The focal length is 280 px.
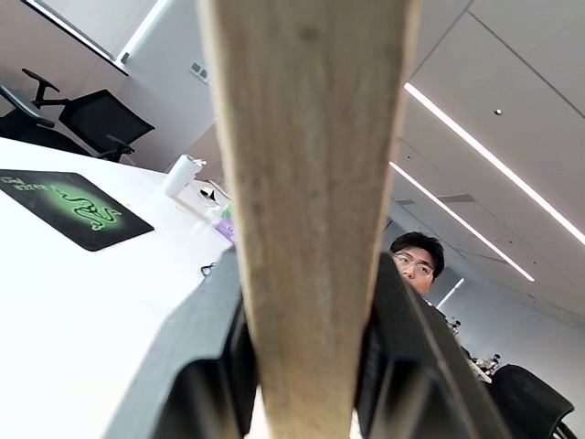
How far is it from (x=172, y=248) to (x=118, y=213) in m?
0.157

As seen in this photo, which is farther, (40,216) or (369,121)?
(40,216)

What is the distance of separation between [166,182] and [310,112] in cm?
122.1

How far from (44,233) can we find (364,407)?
608 mm

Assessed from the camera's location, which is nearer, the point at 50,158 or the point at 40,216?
the point at 40,216

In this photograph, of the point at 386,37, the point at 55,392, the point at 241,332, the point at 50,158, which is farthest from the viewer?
the point at 50,158

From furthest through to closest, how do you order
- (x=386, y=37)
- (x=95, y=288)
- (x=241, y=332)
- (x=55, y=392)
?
(x=95, y=288), (x=55, y=392), (x=241, y=332), (x=386, y=37)

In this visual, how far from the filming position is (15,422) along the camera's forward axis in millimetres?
238

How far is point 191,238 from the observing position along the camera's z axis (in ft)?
3.044

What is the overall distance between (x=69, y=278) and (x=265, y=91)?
529 millimetres

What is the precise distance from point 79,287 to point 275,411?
48.4cm

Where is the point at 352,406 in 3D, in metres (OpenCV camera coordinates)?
(0.014, 0.044, 0.071)

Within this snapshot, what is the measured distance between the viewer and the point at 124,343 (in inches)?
15.67

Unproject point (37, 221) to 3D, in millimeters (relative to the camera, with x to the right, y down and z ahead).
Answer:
(-457, -19, 486)

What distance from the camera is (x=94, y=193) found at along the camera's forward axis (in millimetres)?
724

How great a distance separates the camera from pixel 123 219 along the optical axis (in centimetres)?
71.1

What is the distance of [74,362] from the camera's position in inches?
12.77

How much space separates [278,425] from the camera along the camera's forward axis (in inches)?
3.05

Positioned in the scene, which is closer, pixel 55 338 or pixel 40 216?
pixel 55 338

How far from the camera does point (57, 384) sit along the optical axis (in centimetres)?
29.1

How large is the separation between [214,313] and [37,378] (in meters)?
0.358

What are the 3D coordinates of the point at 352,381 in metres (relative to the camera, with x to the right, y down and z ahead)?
(0.013, 0.036, 0.067)

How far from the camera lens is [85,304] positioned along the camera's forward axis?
1.344 ft
